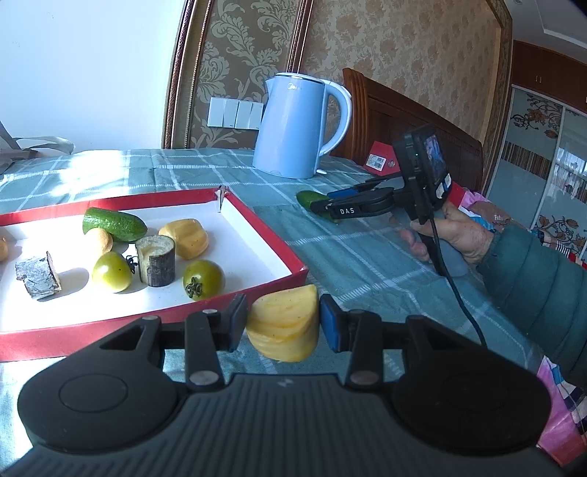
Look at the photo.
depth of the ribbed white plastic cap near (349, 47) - Not in the image.
foreground pick, the surface at (461, 126) vs the red tray near (279, 253) - The red tray near (279, 253).
